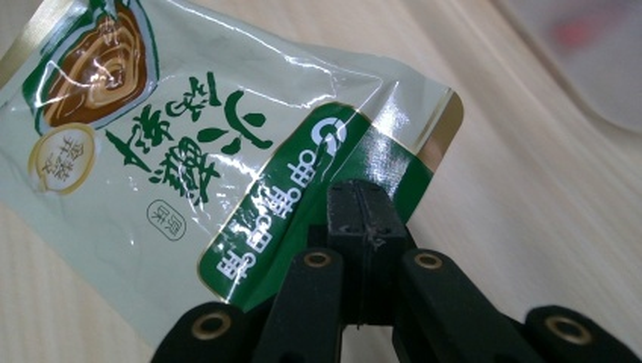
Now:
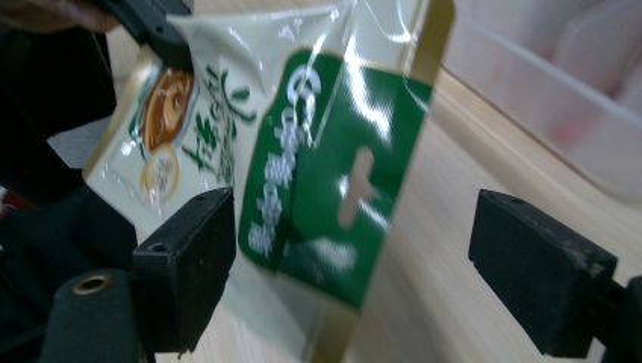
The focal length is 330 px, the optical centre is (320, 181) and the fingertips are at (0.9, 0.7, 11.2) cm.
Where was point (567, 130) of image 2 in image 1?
[573, 28]
